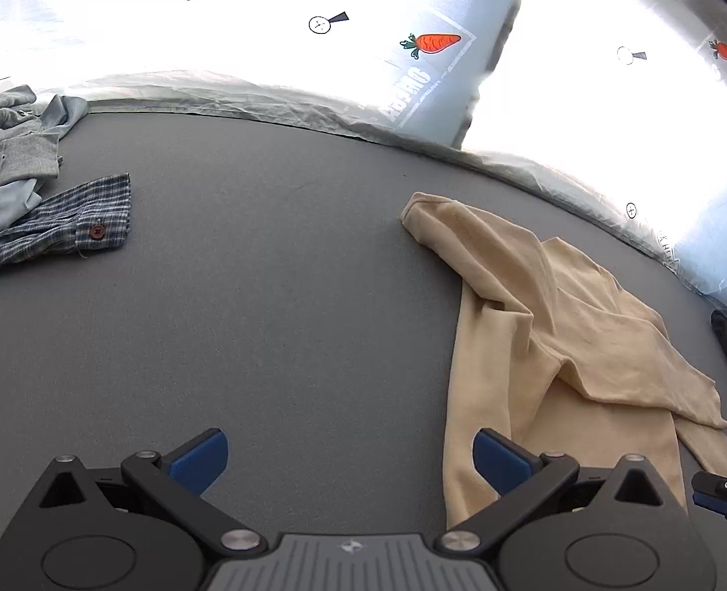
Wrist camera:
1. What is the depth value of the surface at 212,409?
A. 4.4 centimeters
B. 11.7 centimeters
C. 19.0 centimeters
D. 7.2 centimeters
C
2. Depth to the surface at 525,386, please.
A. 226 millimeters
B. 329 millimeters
A
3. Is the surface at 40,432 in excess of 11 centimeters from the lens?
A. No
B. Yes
B
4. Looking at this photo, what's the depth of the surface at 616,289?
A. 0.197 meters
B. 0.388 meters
B
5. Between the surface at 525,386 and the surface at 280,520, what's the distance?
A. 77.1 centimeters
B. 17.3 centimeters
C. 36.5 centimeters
B
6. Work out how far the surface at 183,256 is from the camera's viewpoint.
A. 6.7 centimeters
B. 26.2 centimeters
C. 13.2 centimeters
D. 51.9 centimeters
B
